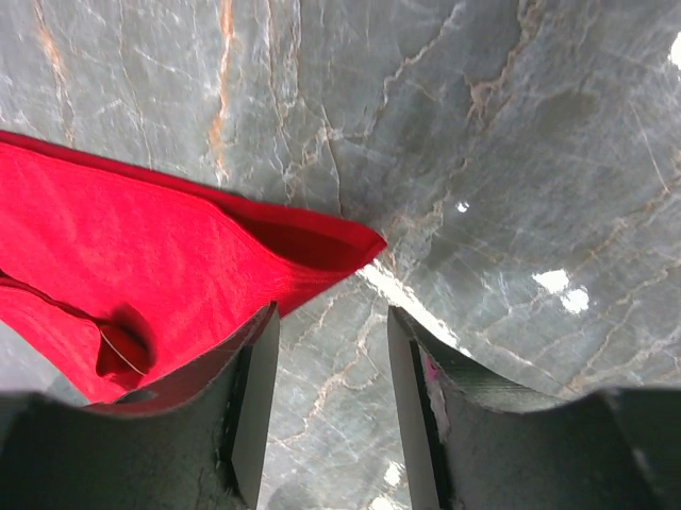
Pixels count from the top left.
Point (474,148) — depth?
12.5 centimeters.
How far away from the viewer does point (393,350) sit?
13.5 centimeters.
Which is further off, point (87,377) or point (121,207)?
Point (87,377).
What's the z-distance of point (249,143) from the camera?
16.6 centimeters.
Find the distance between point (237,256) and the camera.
20.0 centimeters.
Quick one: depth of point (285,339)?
22.5 centimeters.
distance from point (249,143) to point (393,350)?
9.7 centimeters.
